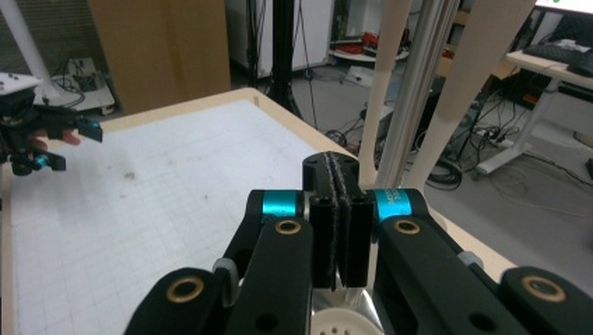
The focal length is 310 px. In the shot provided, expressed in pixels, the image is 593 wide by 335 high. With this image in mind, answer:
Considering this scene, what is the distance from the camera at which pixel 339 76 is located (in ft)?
9.000

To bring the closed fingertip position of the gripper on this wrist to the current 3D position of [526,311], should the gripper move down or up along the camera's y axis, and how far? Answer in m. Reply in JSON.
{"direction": "down", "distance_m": 0.017}

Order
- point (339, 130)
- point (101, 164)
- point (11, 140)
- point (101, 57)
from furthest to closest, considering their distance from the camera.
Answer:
point (101, 57)
point (339, 130)
point (101, 164)
point (11, 140)

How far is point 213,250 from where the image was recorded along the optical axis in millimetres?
426

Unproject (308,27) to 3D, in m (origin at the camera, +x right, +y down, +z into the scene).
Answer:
(0.088, -1.083, 2.350)

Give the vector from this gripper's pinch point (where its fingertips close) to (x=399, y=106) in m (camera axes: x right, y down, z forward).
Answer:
(0.059, -0.046, 0.089)

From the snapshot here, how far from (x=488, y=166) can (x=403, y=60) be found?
1721 mm

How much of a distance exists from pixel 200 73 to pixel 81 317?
74.87 inches

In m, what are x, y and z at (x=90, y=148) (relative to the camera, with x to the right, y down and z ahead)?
(-0.416, -0.036, 0.607)

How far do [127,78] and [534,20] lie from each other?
2.982 meters

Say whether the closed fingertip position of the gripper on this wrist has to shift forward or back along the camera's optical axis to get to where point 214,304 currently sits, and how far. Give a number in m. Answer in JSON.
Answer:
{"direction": "back", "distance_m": 0.061}

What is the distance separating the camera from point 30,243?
1.380ft

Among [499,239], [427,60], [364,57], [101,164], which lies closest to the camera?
[427,60]

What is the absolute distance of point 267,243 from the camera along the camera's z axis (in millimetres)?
64

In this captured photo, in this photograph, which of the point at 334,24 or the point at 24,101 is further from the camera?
the point at 334,24

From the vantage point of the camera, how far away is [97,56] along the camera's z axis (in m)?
2.221

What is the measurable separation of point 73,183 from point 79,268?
195 mm

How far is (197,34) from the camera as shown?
6.184ft

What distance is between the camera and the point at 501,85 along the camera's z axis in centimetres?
245.8

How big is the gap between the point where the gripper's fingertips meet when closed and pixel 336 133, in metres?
1.868

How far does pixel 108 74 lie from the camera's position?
2.253 metres

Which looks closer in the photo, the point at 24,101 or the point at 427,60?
the point at 427,60

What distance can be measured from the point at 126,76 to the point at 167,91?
245mm

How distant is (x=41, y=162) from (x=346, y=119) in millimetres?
1872

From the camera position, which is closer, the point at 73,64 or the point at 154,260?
the point at 154,260

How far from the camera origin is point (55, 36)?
2.038 m

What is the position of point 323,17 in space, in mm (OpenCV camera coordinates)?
(210, -1171, 2372)
